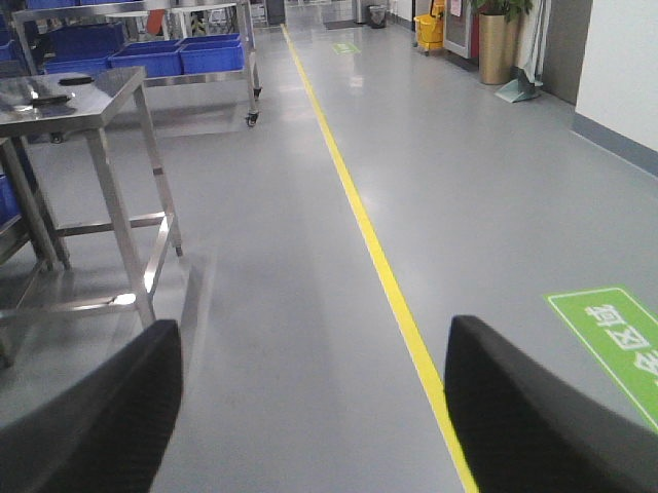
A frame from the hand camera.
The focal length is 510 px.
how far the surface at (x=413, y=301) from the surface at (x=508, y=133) ~184 centimetres
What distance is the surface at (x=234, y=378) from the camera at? ~150 centimetres
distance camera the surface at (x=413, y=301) ~175 centimetres
